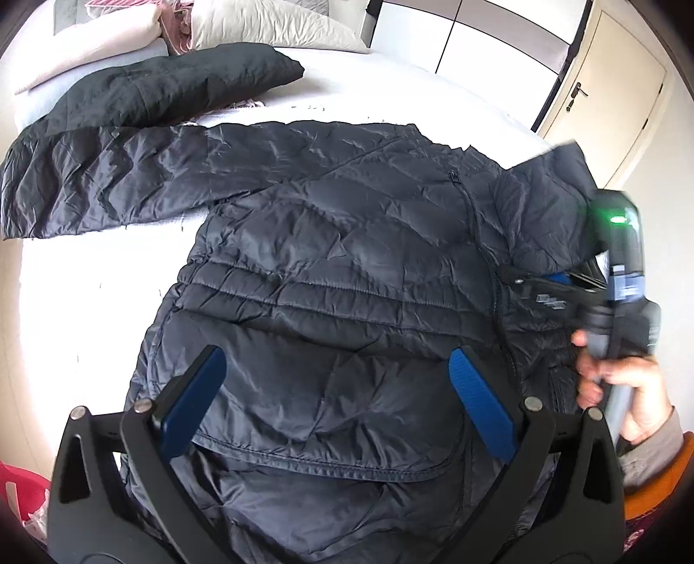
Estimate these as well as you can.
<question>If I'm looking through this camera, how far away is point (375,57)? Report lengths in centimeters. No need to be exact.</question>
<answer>104</answer>
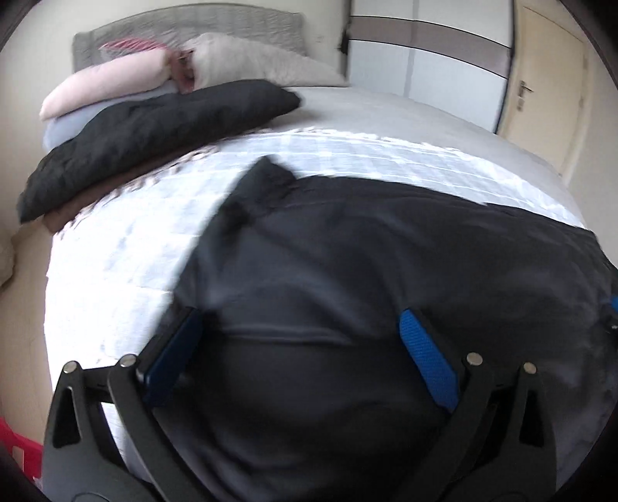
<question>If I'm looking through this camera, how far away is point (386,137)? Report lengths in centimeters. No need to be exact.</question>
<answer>53</answer>
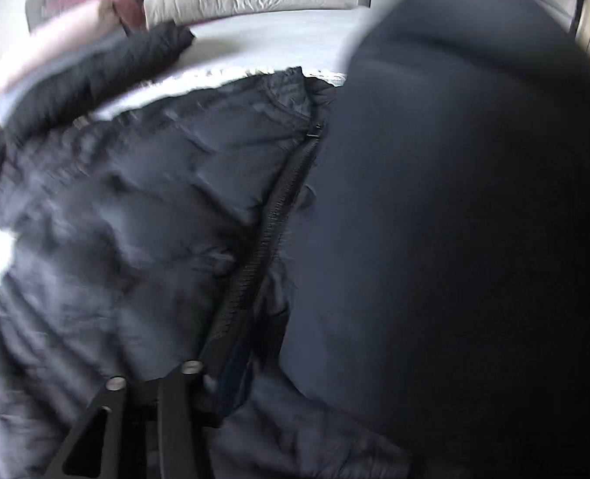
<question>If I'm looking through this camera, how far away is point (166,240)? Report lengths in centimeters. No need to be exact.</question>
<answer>15</answer>
